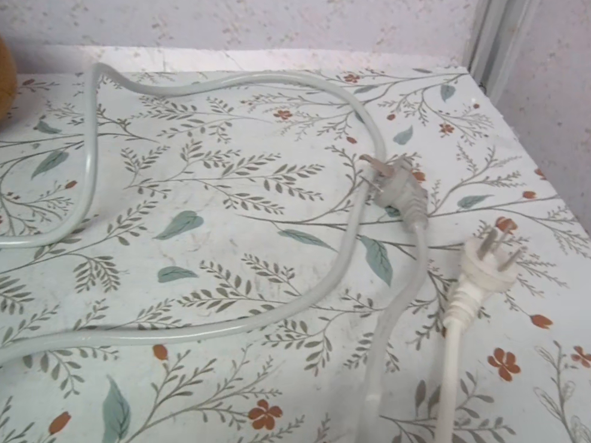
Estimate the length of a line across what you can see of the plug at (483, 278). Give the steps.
Real span: about 2.6 cm
Edges: (461, 272), (510, 287)
Span in pixels = sqrt((510 - 461)^2 + (287 - 272)^2) = 51 px
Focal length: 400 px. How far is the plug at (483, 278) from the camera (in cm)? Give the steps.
Distance = focal length * real span / span in pixels = 400 * 2.6 / 51 = 20.4 cm
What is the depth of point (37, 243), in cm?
24.3
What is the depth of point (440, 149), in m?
0.333
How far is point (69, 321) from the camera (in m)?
0.217
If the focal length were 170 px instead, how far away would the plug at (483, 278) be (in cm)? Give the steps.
Distance = focal length * real span / span in pixels = 170 * 2.6 / 51 = 8.7 cm
